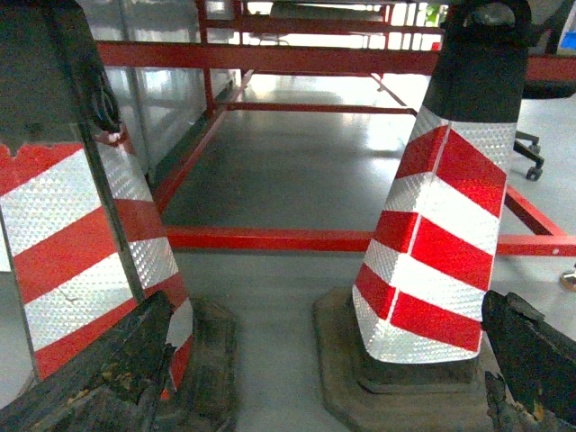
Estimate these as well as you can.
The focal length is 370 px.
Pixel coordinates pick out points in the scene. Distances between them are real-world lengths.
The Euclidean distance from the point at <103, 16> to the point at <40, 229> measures eighty-two centimetres.
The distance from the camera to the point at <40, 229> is forty-one centimetres.
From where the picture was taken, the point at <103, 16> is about ninety-seven centimetres away.
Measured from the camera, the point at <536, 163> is one hundred sixty-three centimetres away.
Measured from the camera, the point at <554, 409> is seven centimetres away.
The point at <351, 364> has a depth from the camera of seventy centimetres.
